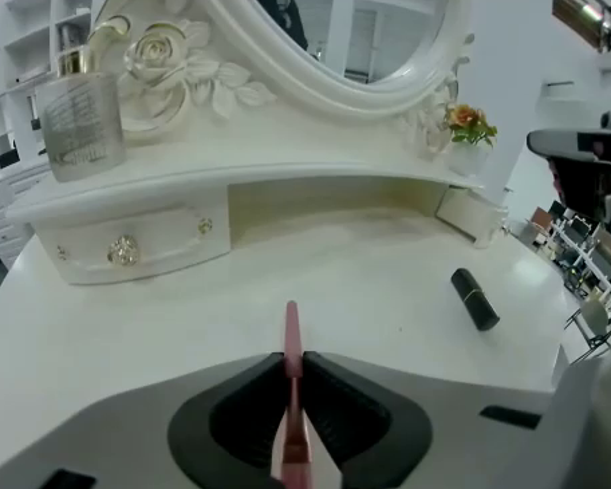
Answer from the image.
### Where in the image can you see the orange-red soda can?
No orange-red soda can in this image

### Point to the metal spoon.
Not in frame

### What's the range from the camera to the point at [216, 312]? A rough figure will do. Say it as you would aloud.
Six inches

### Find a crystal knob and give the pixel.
[119, 252]

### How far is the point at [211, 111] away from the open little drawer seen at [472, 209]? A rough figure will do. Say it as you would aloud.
Seventeen inches

